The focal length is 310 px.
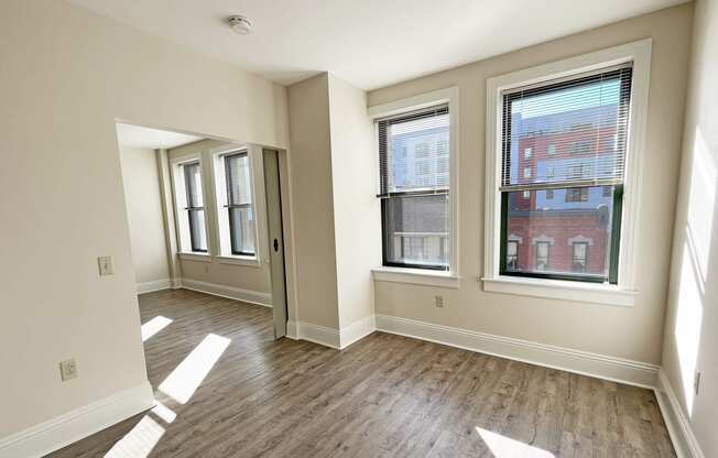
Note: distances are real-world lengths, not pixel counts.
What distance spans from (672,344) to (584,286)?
587 millimetres

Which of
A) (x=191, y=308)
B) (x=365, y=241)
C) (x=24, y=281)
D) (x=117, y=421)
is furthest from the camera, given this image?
(x=191, y=308)

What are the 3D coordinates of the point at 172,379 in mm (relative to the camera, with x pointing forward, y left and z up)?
(2715, 1630, -1313)

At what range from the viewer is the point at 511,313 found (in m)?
2.82

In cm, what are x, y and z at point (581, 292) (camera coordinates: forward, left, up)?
(248, -178, -51)

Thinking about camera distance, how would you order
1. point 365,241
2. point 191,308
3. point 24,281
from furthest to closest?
point 191,308 → point 365,241 → point 24,281

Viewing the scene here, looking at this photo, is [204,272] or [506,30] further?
[204,272]

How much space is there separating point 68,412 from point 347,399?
178 cm

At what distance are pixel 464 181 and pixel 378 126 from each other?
47.7 inches

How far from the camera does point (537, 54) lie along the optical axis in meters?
2.55

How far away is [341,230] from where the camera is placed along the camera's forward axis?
3.19 metres

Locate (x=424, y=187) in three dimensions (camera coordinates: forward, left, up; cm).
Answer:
(333, -70, 44)

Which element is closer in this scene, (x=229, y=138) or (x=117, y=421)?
(x=117, y=421)

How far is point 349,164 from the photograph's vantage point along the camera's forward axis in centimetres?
326

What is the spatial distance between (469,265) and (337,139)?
180cm

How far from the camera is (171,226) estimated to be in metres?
6.03

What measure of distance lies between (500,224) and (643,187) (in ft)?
3.34

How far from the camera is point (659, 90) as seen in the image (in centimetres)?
214

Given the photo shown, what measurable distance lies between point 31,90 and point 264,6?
4.74 ft

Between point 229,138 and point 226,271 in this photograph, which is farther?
point 226,271

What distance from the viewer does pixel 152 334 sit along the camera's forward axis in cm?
376

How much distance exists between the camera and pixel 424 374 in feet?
8.66

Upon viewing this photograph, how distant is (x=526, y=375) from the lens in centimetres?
255
